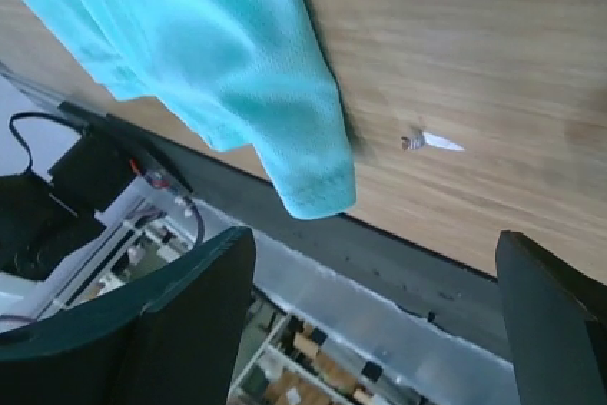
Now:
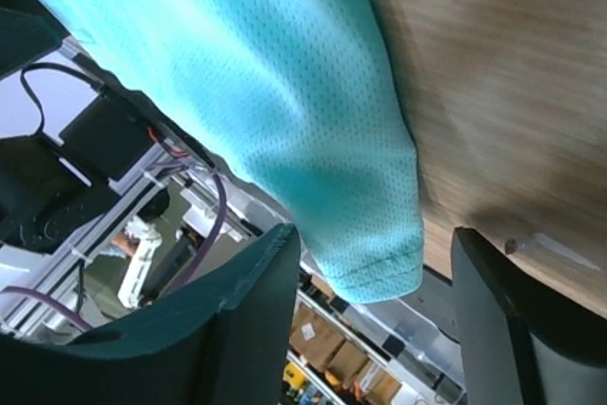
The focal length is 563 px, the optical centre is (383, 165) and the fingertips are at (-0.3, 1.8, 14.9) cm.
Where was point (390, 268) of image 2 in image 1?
[329, 188]
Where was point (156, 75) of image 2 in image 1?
[150, 55]
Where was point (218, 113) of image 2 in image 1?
[200, 67]
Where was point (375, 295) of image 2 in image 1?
[321, 211]
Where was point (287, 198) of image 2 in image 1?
[247, 120]
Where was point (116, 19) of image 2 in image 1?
[123, 14]
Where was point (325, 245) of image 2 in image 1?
[278, 163]
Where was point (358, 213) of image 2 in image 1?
[300, 135]
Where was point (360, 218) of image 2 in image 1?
[301, 139]
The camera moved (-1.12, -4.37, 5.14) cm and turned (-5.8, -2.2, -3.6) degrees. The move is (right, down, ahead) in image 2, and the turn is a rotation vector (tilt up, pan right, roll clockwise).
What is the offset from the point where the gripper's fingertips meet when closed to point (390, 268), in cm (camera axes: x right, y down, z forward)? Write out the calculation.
In image 1: (329, 188)
Lens distortion: small
With the camera's turn undone = (329, 188) rotated by (5.8, 2.2, 3.6) degrees = (351, 128)
Disparity in y = 128 - 268 = -140 px
Pixels from centre = 128 - 165 = -37 px
Depth = (focal length × move down - pixels from centre × move ahead) / disparity = (563 × (-4.37) - (-37) × 5.14) / (-140) = (-2460.31 - (-190.18)) / (-140) = -2270.13 / (-140) = 16.2 cm
Right of the camera = (x - centre x) × depth / focal length = (390 - 383) × 16.2 / 563 = 0.2 cm
Down from the camera = (y - centre y) × depth / focal length = (268 - 165) × 16.2 / 563 = 3.0 cm
Offset = (right, down, depth) - fingertips = (0.2, 3.0, 16.2) - (-0.3, 1.8, 14.9) = (0.5, 1.2, 1.3) cm
Between the fingers? maybe
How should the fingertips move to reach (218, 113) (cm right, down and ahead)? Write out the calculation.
In image 1: (200, 67)
Lens distortion: small
With the camera's turn undone = (200, 67) rotated by (5.8, 2.2, 3.6) degrees = (228, -2)
Disparity in y = -2 - 113 = -115 px
Pixels from centre = -2 - 165 = -167 px
Depth = (focal length × move down - pixels from centre × move ahead) / disparity = (563 × (-4.37) - (-167) × 5.14) / (-115) = (-2460.31 - (-858.38)) / (-115) = -1601.93 / (-115) = 13.9 cm
Right of the camera = (x - centre x) × depth / focal length = (218 - 383) × 13.9 / 563 = -4.1 cm
Down from the camera = (y - centre y) × depth / focal length = (113 - 165) × 13.9 / 563 = -1.3 cm
Offset = (right, down, depth) - fingertips = (-4.1, -1.3, 13.9) - (-0.3, 1.8, 14.9) = (-3.8, -3.1, -1.0) cm
Between the fingers? no
